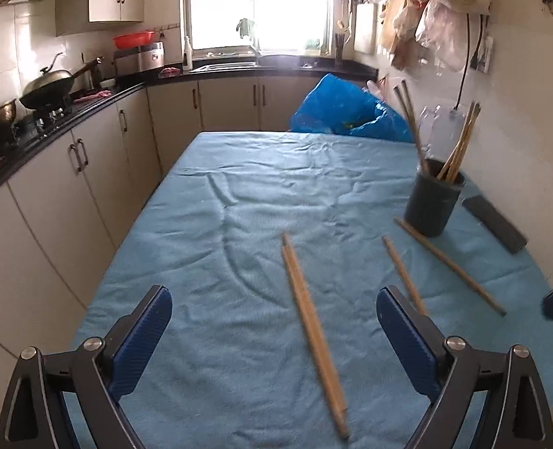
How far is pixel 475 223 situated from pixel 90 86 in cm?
205.1

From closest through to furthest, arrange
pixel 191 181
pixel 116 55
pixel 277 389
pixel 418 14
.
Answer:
pixel 277 389, pixel 191 181, pixel 418 14, pixel 116 55

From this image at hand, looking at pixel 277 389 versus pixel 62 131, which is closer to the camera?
pixel 277 389

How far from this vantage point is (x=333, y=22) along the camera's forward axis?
1496 millimetres

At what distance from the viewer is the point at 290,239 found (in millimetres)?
352

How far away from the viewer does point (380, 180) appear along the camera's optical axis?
19.04 inches

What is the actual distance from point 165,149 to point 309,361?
5.707 feet

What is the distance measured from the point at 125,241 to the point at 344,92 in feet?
2.714

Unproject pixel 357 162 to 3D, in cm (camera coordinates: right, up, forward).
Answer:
(17.6, 13.2, 53.7)

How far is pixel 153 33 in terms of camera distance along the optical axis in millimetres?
1384

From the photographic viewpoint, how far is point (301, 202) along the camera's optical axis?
1.370 ft

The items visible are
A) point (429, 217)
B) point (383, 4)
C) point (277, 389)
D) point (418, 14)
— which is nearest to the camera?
point (277, 389)

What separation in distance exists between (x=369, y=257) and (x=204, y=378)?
9.59 inches

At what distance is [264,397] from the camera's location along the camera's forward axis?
0.191 metres

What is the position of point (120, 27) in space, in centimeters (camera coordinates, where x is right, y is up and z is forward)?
(-122.3, 152.4, 132.2)

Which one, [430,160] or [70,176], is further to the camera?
[70,176]

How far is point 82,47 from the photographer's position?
3.677ft

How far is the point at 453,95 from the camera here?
0.659 meters

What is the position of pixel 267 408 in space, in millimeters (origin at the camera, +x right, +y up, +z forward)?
(-8, -156, 182)

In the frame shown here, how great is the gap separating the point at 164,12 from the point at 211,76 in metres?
0.921

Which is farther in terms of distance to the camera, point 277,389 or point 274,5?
point 274,5

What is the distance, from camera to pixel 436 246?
0.343 meters

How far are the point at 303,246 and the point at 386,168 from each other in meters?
0.312
